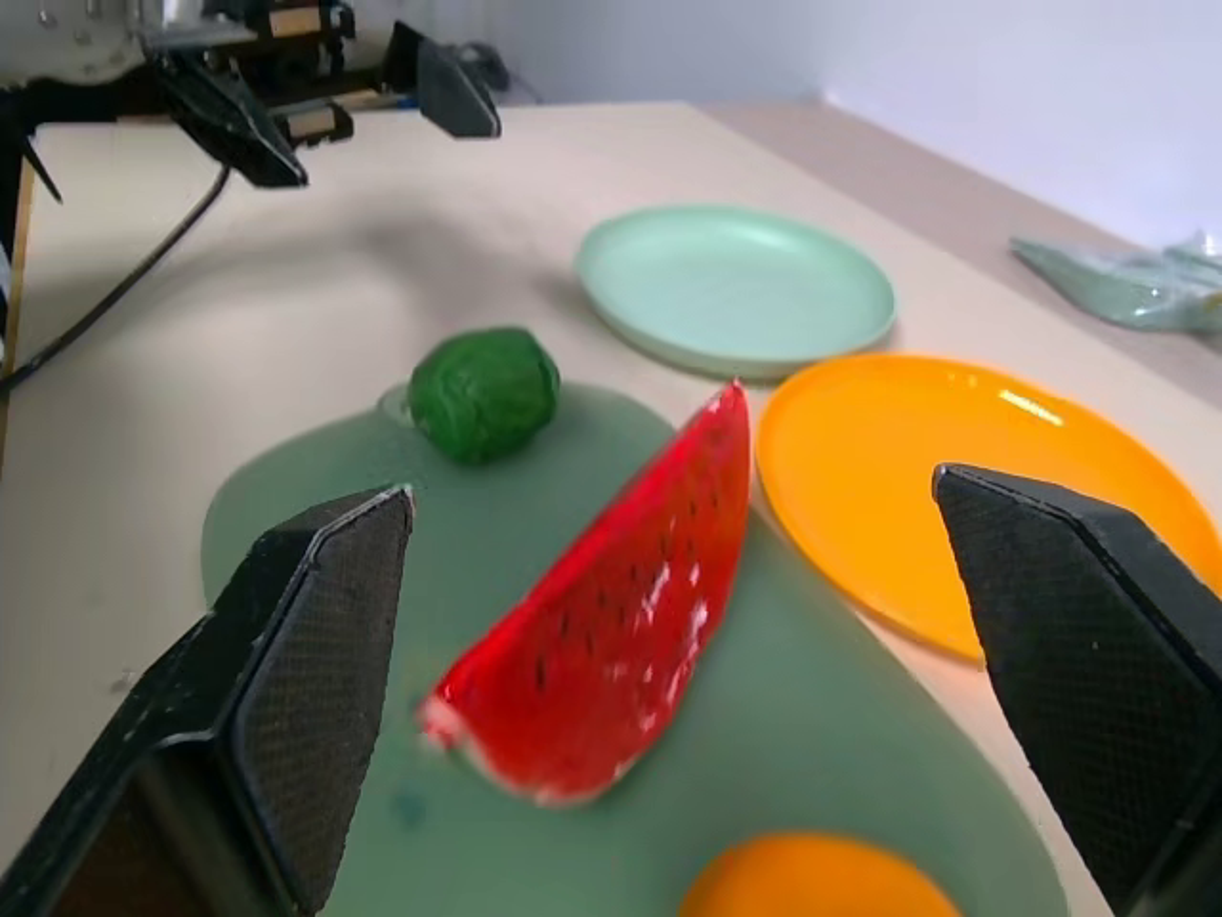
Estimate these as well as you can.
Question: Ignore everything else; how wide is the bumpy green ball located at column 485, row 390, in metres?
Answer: about 0.064 m

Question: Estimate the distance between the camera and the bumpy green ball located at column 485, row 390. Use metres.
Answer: about 0.308 m

